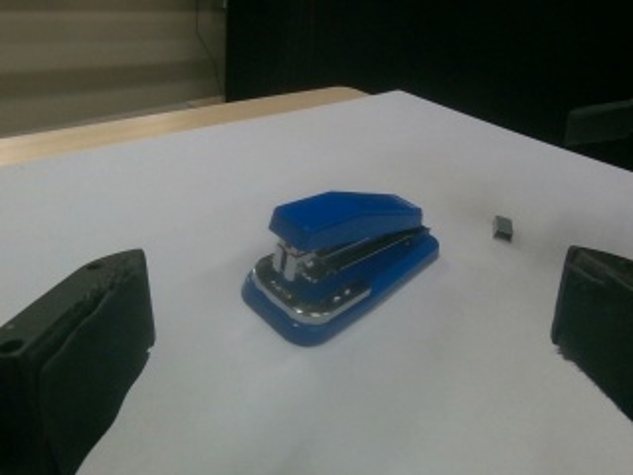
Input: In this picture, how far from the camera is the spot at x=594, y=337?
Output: 7.9 cm
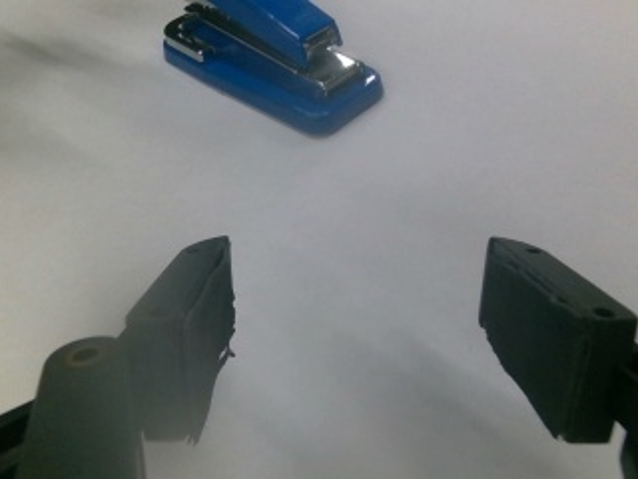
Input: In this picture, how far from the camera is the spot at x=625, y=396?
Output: 6.5 cm
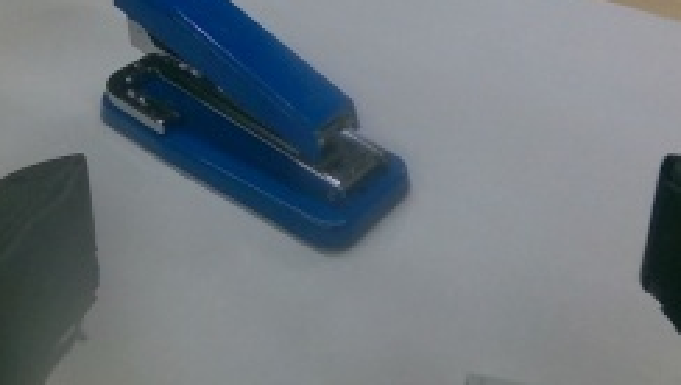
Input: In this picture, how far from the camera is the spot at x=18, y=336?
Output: 6.7 cm
